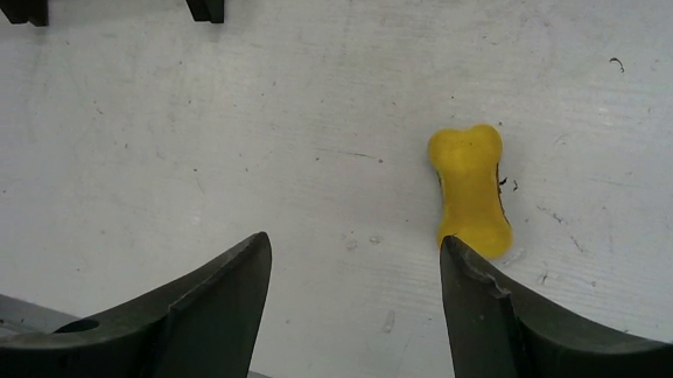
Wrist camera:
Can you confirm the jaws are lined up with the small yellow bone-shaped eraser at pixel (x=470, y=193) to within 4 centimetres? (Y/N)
N

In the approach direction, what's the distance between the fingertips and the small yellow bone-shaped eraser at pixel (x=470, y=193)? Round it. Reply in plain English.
Measured along the approach axis, the fingertips are short of the small yellow bone-shaped eraser at pixel (x=470, y=193) by 8 centimetres.

